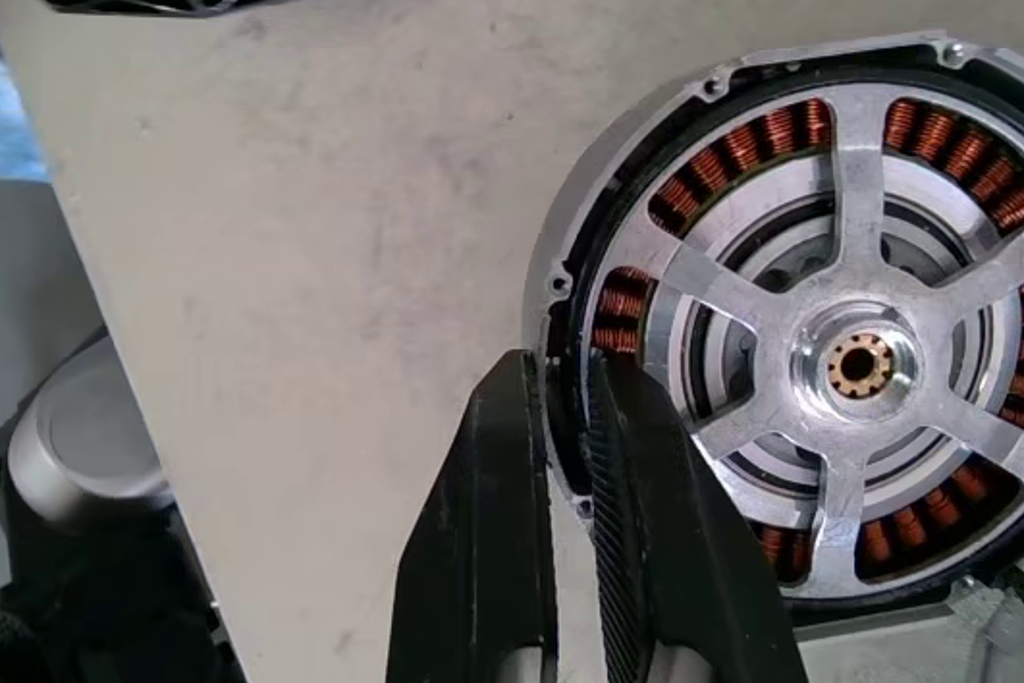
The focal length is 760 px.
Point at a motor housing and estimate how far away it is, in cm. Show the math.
Pixel: (830, 363)
Endpoints: (812, 49), (812, 604)
Apparent size = 604 - 49 = 555 px
Physical size ~ 7.1 cm
Distance from the camera = focal length * physical size / apparent size = 760 * 7.1 / 555 = 9.7 cm
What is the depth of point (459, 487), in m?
0.072
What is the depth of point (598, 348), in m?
0.099
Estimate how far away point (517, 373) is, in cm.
8.7
